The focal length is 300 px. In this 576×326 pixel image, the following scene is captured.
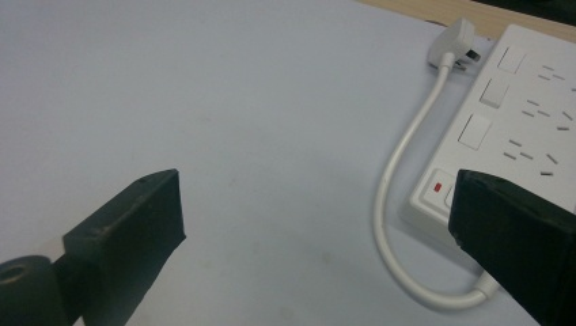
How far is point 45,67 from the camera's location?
12.23 inches

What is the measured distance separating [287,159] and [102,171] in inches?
5.93

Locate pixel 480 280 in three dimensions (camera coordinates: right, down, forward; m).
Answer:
(0.116, 0.071, 0.177)

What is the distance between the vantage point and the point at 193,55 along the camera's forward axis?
0.303m

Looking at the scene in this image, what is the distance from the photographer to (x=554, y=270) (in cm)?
6.2

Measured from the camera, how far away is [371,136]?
0.799 feet

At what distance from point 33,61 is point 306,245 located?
35.1 centimetres

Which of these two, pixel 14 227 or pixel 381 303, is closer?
pixel 381 303

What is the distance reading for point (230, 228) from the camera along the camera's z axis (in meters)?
0.209

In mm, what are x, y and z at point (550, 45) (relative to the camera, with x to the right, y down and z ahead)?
(226, -100, 252)

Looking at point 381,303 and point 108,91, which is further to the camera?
point 108,91

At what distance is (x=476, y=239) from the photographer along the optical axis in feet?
0.270

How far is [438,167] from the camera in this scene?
0.197m

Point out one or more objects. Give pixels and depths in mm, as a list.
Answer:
- power strip [522, 116]: 217 mm
- plug [455, 37]: 250 mm

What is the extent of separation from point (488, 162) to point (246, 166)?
0.564 ft

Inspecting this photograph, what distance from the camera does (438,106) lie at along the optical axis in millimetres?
256

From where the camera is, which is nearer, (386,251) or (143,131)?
(386,251)

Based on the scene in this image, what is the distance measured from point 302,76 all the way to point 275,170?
104 millimetres
